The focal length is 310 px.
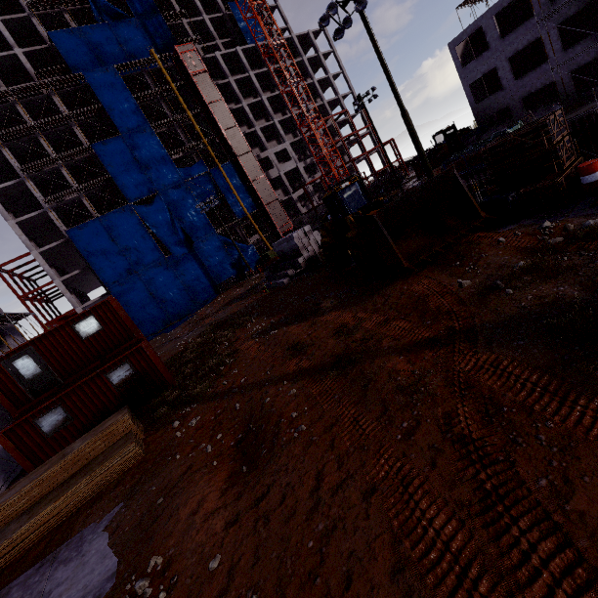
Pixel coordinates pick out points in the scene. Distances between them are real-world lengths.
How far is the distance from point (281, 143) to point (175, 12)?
2413 cm

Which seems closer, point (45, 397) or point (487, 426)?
point (487, 426)

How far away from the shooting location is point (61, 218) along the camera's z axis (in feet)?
139

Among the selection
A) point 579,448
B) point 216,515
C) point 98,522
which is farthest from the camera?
point 98,522

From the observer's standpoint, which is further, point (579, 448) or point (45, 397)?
point (45, 397)

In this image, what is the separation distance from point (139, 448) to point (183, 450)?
1.61 metres

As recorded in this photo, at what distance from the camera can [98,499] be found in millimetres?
8527

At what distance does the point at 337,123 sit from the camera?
6105 cm

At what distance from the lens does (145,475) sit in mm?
8723

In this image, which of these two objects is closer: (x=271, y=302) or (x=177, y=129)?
(x=271, y=302)

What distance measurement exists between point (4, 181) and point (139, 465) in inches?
2100

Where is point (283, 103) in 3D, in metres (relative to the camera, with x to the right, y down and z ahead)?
(-2.62, -34.31, 54.74)

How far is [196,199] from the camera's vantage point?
44.9 metres

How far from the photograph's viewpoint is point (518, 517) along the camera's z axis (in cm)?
341

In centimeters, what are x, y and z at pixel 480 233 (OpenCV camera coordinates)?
(666, -243, 1139)

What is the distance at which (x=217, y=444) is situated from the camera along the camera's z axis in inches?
330

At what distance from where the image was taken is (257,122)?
184 ft

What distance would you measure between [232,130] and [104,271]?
26927mm

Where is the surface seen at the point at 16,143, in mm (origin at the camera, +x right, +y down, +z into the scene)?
(-33452, -18460, 37429)

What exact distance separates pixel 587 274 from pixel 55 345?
1977 cm

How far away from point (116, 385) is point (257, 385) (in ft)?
25.6

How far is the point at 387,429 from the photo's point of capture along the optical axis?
5.57 m

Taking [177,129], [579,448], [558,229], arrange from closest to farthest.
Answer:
[579,448] < [558,229] < [177,129]
